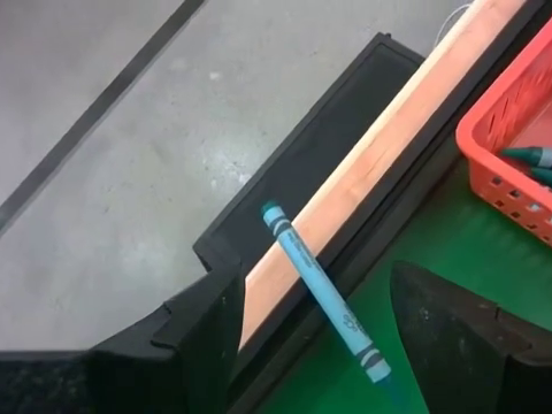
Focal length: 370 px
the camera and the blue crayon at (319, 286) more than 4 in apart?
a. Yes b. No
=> a
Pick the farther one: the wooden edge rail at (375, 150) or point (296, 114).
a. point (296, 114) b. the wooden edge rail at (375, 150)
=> a
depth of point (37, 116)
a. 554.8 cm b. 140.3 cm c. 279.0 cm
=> b
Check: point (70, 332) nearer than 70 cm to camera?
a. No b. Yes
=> a
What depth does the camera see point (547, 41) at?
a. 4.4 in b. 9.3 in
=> a
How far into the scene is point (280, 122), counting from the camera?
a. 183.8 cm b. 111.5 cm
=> b
